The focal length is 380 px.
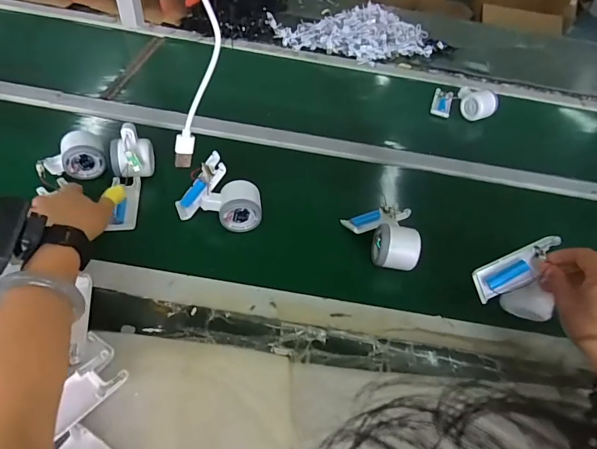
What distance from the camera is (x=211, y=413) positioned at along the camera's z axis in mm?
367

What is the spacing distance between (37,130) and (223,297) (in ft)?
1.464

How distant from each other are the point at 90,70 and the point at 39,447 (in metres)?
1.394

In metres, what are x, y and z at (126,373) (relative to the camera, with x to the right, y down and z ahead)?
(-0.175, 0.151, 0.385)

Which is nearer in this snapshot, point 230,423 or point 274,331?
point 230,423

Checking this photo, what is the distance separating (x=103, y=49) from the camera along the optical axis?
126.5 cm

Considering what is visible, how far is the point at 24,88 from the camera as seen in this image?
0.714 metres

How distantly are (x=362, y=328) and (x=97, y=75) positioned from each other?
133.0cm

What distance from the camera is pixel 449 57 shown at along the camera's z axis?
1014mm

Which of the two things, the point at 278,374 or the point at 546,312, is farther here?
the point at 546,312

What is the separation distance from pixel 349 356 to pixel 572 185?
1.858 feet

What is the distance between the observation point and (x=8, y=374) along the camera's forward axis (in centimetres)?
27.3

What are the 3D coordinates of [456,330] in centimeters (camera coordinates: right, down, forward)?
(19.9, 13.3, 47.9)

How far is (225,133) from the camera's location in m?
0.682

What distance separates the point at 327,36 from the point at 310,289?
0.667 metres

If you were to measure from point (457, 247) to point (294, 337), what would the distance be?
509 millimetres

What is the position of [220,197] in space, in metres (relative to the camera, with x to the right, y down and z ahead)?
(-0.111, -0.038, 0.541)

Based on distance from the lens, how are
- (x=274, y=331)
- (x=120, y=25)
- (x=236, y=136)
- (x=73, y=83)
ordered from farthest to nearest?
(x=73, y=83), (x=120, y=25), (x=236, y=136), (x=274, y=331)

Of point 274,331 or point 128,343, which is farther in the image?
point 274,331

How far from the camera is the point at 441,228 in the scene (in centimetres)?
81.6

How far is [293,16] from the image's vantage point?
3.370 ft

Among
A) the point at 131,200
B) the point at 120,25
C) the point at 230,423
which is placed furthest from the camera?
the point at 120,25

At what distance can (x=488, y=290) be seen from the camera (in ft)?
1.407
